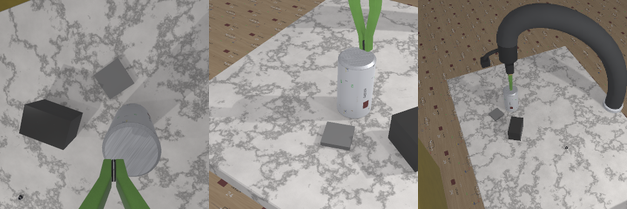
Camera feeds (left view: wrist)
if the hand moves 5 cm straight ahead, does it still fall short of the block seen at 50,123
Yes
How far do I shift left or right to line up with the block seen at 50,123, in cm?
Probably 10.2 cm to the left.
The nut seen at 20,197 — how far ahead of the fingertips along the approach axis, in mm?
Approx. 175 mm.
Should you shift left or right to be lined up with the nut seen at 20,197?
The nut seen at 20,197? left.
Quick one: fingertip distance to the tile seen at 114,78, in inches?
My estimate: 6.2 in.
